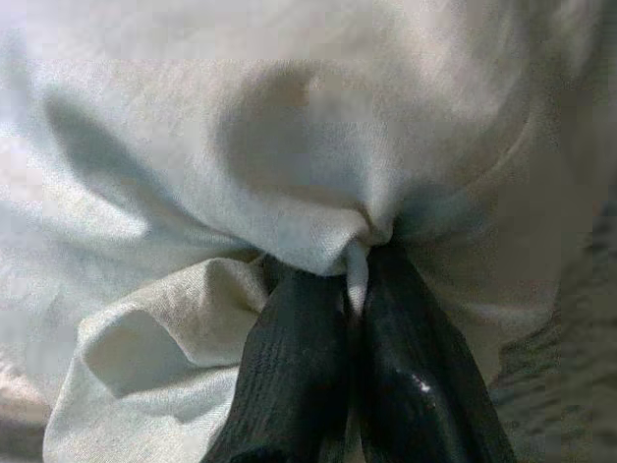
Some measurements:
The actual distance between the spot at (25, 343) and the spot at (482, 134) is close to 5in.
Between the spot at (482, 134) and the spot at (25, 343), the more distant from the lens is the spot at (25, 343).
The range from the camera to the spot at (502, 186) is 3in.
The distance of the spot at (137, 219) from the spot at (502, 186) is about 3in.
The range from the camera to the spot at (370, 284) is 3in.
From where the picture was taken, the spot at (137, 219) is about 3in away.
